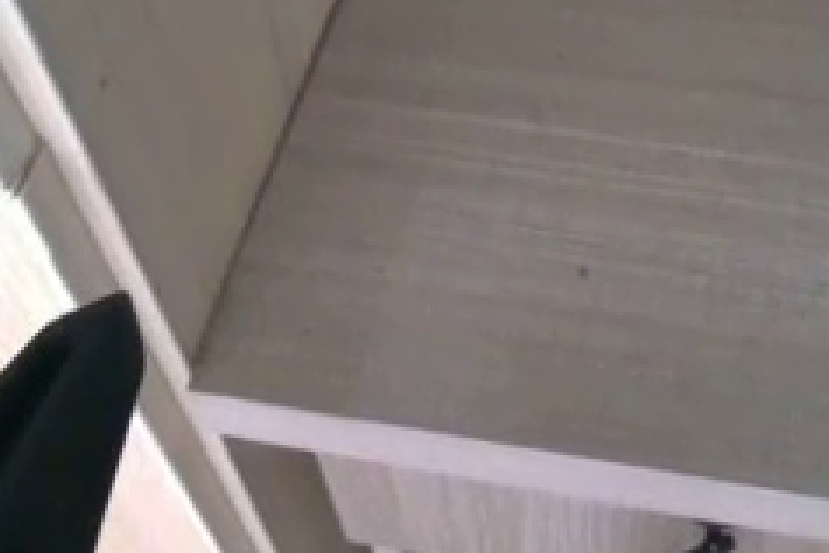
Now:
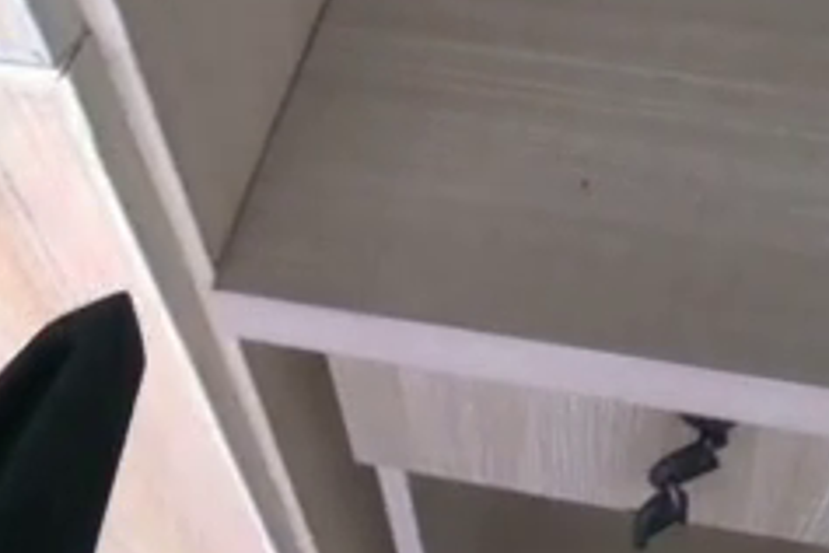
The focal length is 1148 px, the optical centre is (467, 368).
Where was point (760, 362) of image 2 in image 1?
[769, 469]
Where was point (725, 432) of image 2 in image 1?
[732, 537]
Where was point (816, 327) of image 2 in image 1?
[828, 430]
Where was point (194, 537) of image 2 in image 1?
out of view
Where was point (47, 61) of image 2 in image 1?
out of view
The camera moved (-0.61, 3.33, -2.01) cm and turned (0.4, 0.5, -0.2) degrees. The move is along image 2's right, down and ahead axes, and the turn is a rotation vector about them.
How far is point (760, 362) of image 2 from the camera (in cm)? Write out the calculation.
Same point in image 1: (769, 469)
Lens distortion: small
With the camera's turn undone = (769, 469) rotated by (-0.4, -0.5, 0.2) degrees = (758, 478)
Shift in y = 478 - 362 = 116 px
Pixels from centre = 478 - 368 = 110 px
Depth = (focal length × move down - pixels from centre × move ahead) / shift = (1148 × 3.33 - 110 × (-2.01)) / 116 = (3822.84 - (-221.1)) / 116 = 4043.94 / 116 = 34.9 cm
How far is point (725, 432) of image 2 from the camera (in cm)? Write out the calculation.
Same point in image 1: (732, 537)
Lens distortion: small
With the camera's turn undone = (732, 537) rotated by (-0.4, -0.5, 0.2) degrees = (721, 546)
Shift in y = 546 - 432 = 114 px
Pixels from centre = 546 - 368 = 178 px
Depth = (focal length × move down - pixels from centre × move ahead) / shift = (1148 × 3.33 - 178 × (-2.01)) / 114 = (3822.84 - (-357.78)) / 114 = 4180.62 / 114 = 36.7 cm
